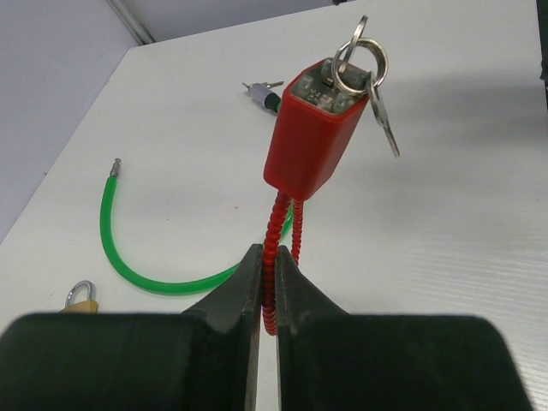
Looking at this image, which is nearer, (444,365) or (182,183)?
(444,365)

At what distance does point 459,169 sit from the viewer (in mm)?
305

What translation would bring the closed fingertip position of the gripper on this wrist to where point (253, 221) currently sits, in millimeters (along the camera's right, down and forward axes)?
(-21, -7, 211)

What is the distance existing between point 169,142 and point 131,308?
0.24 meters

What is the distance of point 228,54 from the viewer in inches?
21.64

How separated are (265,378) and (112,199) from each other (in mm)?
331

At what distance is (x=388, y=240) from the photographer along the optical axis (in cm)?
29.6

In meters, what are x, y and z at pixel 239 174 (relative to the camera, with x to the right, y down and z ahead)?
(-0.046, -0.043, 0.402)

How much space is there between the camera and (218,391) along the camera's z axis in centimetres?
4.9

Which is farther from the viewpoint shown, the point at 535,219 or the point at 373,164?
the point at 373,164

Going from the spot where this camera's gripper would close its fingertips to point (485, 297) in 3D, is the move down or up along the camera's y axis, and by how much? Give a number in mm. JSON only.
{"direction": "down", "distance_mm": 47}

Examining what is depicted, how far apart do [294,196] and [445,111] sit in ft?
1.02

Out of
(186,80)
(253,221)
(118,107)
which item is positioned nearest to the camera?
(253,221)

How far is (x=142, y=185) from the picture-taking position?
458 millimetres

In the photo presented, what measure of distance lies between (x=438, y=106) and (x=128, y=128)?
46.2 cm

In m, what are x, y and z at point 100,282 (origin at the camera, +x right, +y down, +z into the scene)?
(-0.212, 0.086, 0.397)

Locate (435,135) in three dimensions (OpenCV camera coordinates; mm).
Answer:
(159, -75, 332)

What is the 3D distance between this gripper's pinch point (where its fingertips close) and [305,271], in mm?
168

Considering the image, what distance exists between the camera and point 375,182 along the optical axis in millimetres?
329

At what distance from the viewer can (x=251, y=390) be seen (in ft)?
0.23

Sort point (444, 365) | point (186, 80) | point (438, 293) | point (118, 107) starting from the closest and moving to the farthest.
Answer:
point (444, 365)
point (438, 293)
point (186, 80)
point (118, 107)

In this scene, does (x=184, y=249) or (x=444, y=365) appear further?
(x=184, y=249)

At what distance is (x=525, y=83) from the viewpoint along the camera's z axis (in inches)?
12.84

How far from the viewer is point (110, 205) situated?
45.7 cm

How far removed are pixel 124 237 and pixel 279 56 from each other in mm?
336

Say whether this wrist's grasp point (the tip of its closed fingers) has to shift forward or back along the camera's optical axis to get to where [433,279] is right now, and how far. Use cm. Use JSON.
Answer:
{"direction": "forward", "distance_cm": 11.7}

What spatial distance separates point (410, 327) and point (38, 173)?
0.68m
